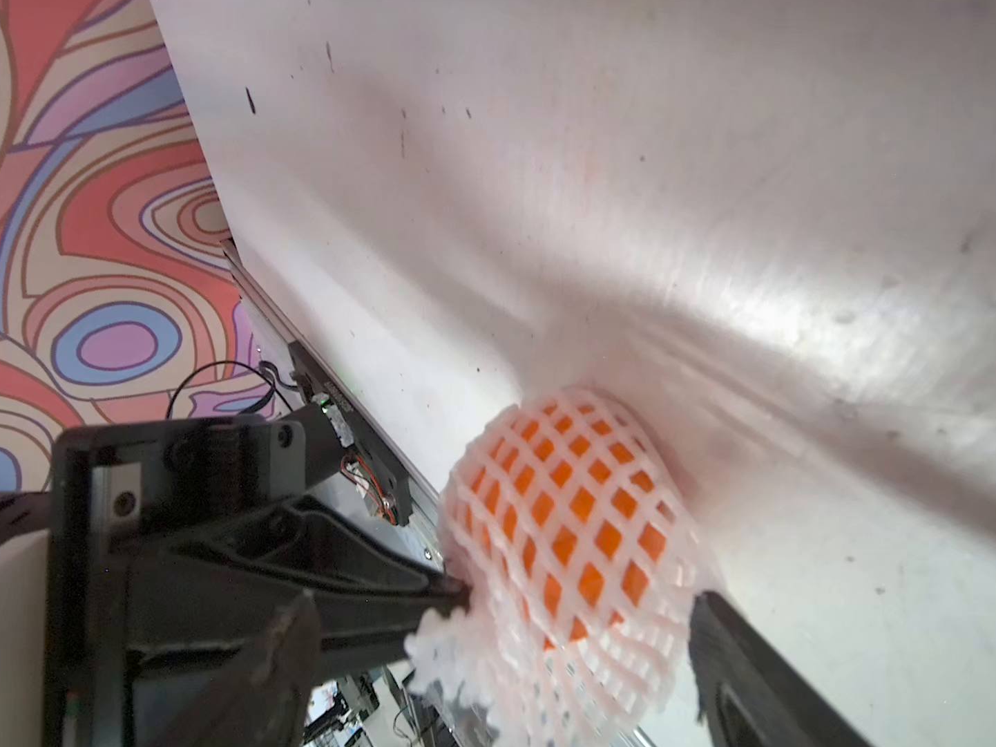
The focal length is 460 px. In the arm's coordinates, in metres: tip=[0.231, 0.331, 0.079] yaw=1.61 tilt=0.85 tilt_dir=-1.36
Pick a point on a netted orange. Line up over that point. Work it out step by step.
Netted orange: at (570, 516)
Going straight down, the gripper lands at: (644, 496)
Error right in the picture ≈ -0.011 m
Error up in the picture ≈ -0.005 m
Picture right, in the arm's axes = (cos(yaw), sin(yaw)) = (cos(1.61), sin(1.61)) = (-0.039, 0.999)
Picture up, in the arm's axes = (-sin(yaw), cos(yaw)) = (-0.999, -0.039)
Move = error right × picture right + error up × picture up = -0.011 × (-0.039, 0.999) + (-0.005) × (-0.999, -0.039) = (0.005, -0.011) m
Goal = tip + move = (0.231, 0.331) + (0.005, -0.011) = (0.236, 0.320) m
Length of the move = √(0.005² + (-0.011)²) = 0.012 m
Lined up before moving (within 0.02 m)? 0.012 < 0.02, so yes
